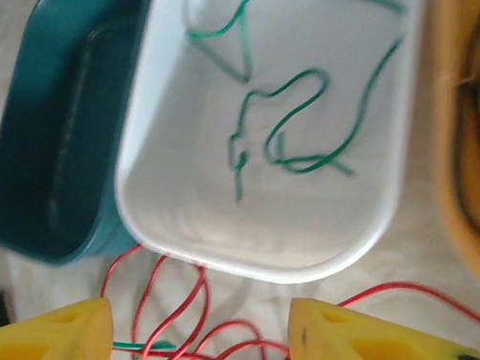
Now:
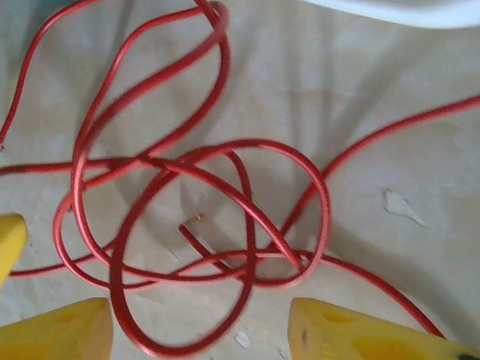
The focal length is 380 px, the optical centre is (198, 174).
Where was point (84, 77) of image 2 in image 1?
[141, 299]
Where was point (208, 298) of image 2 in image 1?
out of view
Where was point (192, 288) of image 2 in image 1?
out of view
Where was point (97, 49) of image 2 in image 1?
[147, 280]
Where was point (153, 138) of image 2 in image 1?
[190, 336]
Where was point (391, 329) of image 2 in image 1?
on the gripper
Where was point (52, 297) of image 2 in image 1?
out of view
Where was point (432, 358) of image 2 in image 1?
on the gripper
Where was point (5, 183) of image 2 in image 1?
out of view
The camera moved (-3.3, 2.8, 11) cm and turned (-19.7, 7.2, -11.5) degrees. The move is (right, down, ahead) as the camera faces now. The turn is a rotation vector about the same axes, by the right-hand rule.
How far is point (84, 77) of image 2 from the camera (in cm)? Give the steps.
Same point in image 1: (141, 299)
Lens distortion: small
Corrected for the turn = (141, 299) rotated by (19.7, -7.2, 11.5) degrees = (84, 148)
Shift in y = 148 − 77 = 71 px
Pixels from centre = 148 − 174 = -26 px
Depth = (focal length × move down − pixels from centre × move ahead) ÷ shift = (380 × 2.8 − (-26) × 11) ÷ 71 = (1064 − (-286)) ÷ 71 = 1350 ÷ 71 = 19.0 cm
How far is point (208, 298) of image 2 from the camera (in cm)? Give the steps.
Same point in image 1: out of view, so can't triangulate
Estimated depth ≈ 15.7 cm
